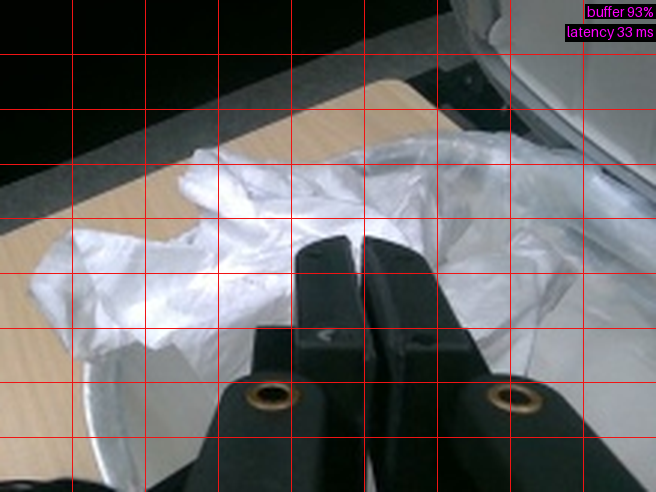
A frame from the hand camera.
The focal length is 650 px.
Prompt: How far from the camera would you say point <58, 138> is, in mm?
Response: 1328 mm.

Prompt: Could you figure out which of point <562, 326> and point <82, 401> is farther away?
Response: Point <82, 401>.

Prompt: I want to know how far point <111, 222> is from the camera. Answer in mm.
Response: 584 mm.

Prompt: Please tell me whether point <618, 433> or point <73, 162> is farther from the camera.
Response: Point <73, 162>.

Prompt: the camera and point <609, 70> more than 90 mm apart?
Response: Yes.

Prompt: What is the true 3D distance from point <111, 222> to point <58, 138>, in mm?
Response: 856 mm.

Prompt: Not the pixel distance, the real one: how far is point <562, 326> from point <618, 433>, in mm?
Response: 47 mm.

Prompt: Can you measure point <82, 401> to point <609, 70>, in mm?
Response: 410 mm.

